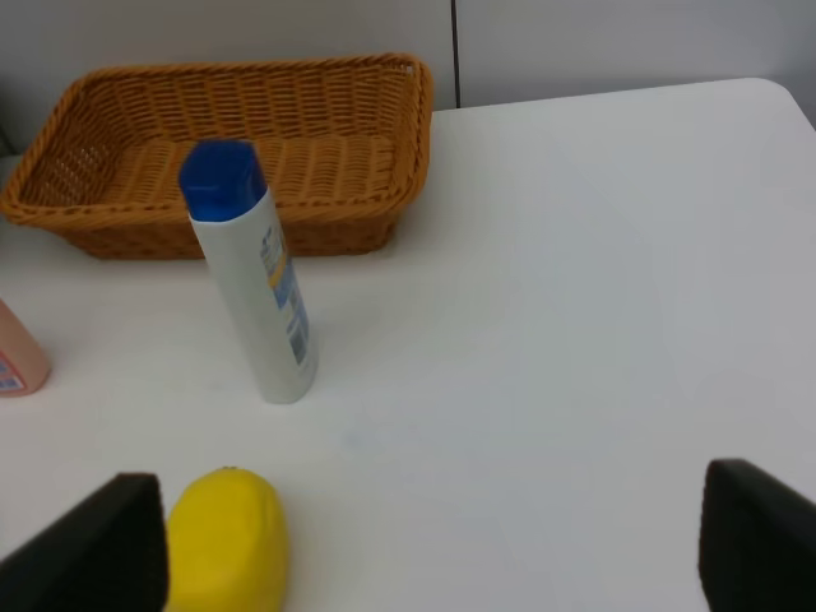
1. From the jaws, how far left or right is the tube at column 249, row 273, in centimeters? Answer in a sentence.
The lateral shift required before the jaws line up with the tube at column 249, row 273 is 8.3 centimeters to the left.
2. how far till the fingertips are even with the tube at column 249, row 273
Answer in centimeters. Answer in a sentence.
The along-axis distance from the fingertips to the tube at column 249, row 273 works out to 26.8 centimeters.
